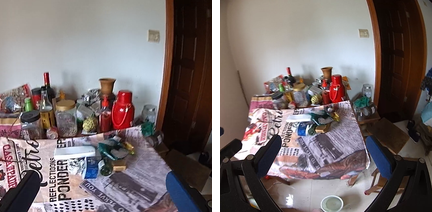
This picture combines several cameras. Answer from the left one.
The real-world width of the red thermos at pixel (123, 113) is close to 10.6 cm.
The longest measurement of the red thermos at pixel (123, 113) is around 17.8 cm.
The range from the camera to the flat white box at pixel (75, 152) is 55.2 cm.
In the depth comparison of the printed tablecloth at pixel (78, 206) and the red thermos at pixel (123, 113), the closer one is the printed tablecloth.
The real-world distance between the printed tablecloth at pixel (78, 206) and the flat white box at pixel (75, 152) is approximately 21.5 cm.
